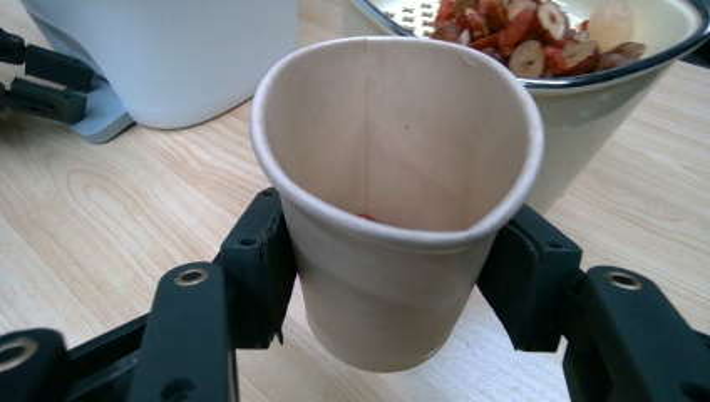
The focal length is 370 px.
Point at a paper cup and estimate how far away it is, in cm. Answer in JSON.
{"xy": [394, 208], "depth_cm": 13.9}
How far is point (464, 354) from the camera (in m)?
0.187
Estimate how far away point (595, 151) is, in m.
0.171
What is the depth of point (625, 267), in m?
0.221
